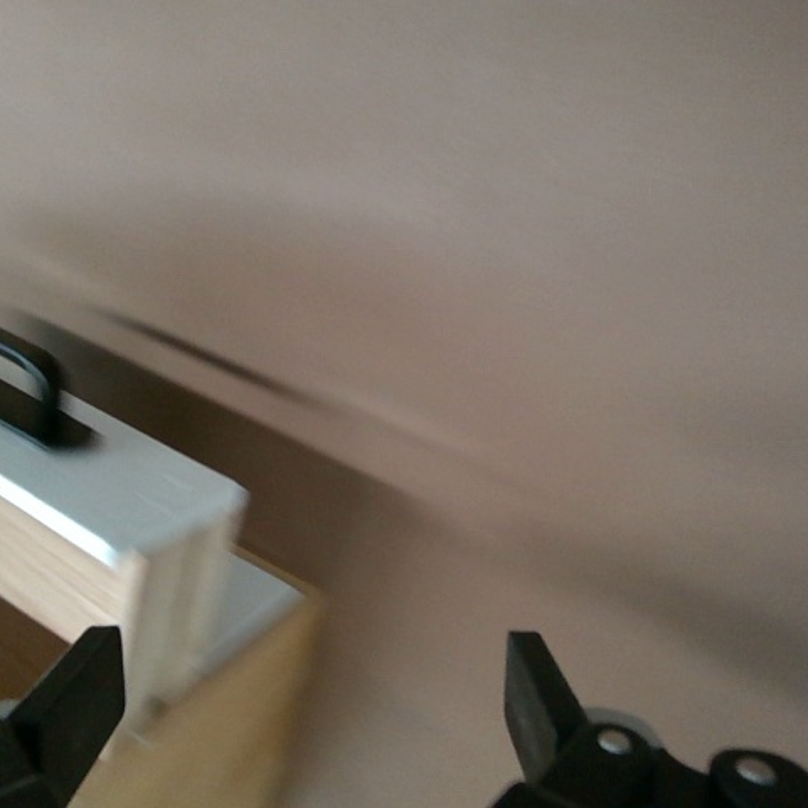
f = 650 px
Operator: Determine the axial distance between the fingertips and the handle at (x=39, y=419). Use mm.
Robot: 150 mm
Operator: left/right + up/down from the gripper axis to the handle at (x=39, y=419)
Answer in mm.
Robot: left: 141 mm, up: 37 mm
